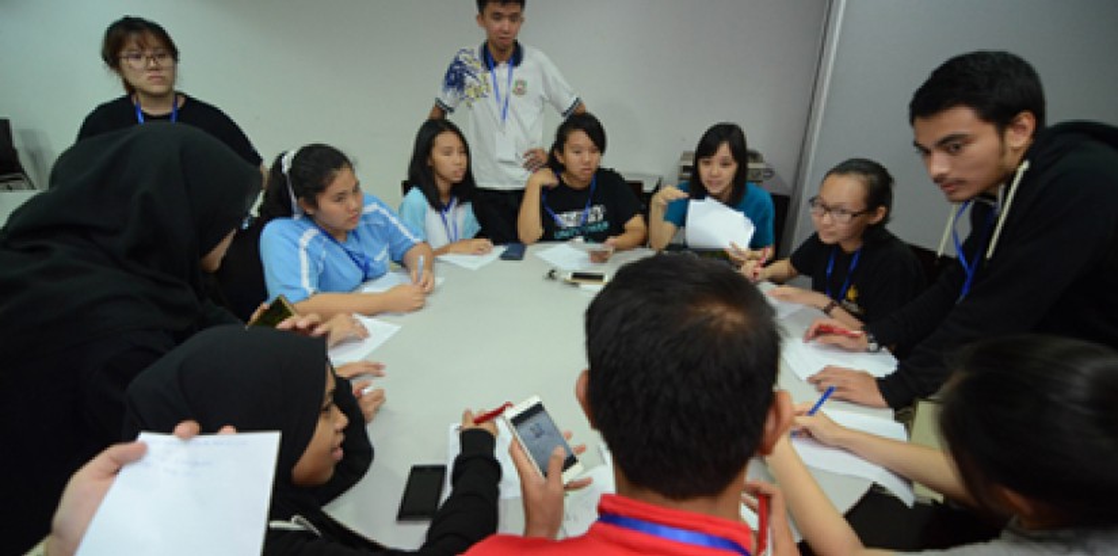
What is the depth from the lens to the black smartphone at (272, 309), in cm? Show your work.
Edge pixels: (252, 325), (290, 302)
Real size parallel to the image plane ≈ 12.2 cm
Size in pixels = √((290 − 252)² + (325 − 302)²) = 44 px
Focal length ≈ 500 px
Depth = focal length × real size / size in pixels = 500 × 12.2 / 44 = 138.6 cm
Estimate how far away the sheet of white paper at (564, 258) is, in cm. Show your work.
Edge pixels: (535, 255), (588, 255)
Real size parallel to the image plane ≈ 22.5 cm
Size in pixels = 588 − 535 = 53 px
Depth = focal length × real size / size in pixels = 500 × 22.5 / 53 = 212.3 cm
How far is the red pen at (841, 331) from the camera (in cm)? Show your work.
Edge pixels: (814, 331), (862, 333)
Real size parallel to the image plane ≈ 14.1 cm
Size in pixels = √((862 − 814)² + (333 − 331)²) = 48 px
Depth = focal length × real size / size in pixels = 500 × 14.1 / 48 = 146.9 cm
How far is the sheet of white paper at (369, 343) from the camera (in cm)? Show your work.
Edge pixels: (334, 365), (382, 320)
Real size parallel to the image plane ≈ 19.1 cm
Size in pixels = √((382 − 334)² + (365 − 320)²) = 66 px
Depth = focal length × real size / size in pixels = 500 × 19.1 / 66 = 144.7 cm
